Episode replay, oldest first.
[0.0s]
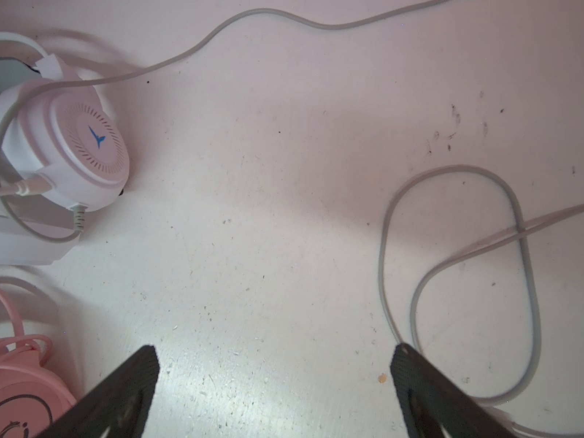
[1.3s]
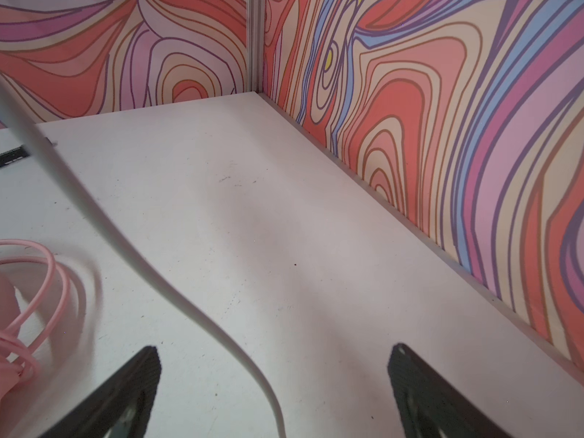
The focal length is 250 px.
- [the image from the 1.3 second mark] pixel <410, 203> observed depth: 41.8 centimeters.
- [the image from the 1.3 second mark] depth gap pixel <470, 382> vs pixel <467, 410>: 18.4 centimeters.
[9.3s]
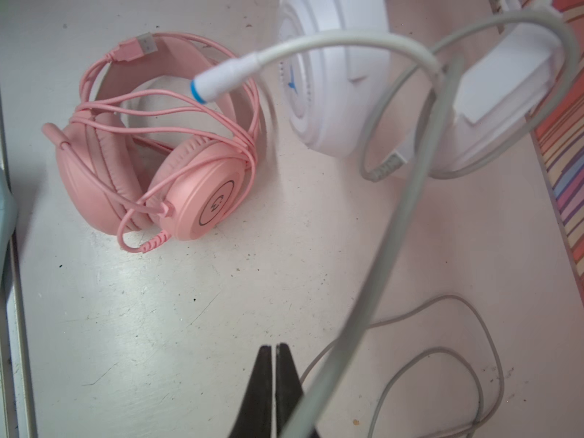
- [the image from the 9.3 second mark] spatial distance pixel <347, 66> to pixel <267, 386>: 11.8 centimeters.
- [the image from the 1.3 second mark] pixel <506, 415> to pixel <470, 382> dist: 3.1 centimeters.
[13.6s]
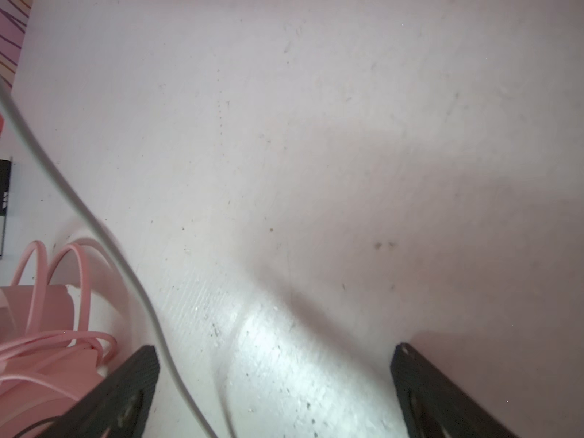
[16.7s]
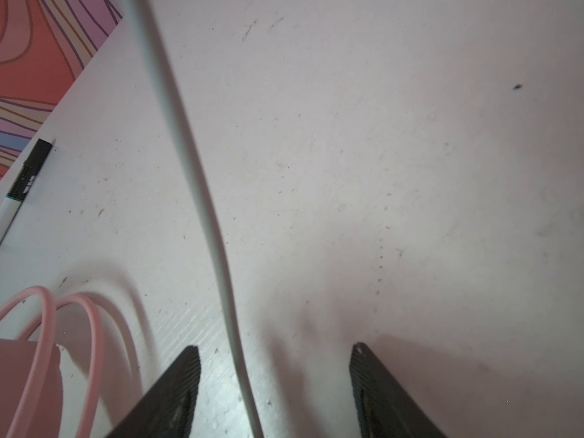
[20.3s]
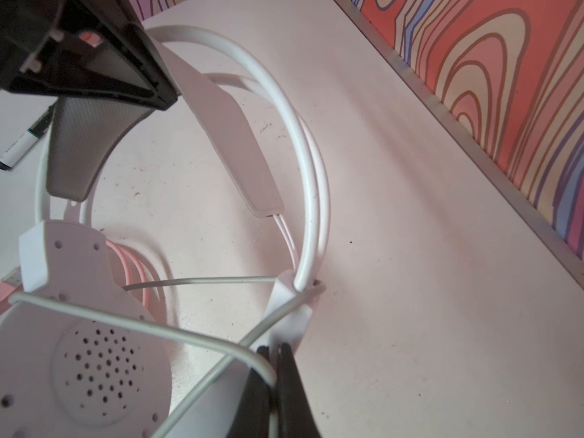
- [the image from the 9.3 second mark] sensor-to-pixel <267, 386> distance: 7.1 centimeters.
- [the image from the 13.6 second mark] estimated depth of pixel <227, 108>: 15.4 centimeters.
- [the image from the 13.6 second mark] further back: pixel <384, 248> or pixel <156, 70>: Pixel <156, 70>.
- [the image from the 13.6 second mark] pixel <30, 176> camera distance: 30.9 centimeters.
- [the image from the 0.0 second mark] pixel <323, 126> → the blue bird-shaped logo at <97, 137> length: 20.1 centimeters.
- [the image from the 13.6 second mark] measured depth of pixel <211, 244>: 15.1 centimeters.
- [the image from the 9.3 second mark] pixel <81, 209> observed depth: 18.3 centimeters.
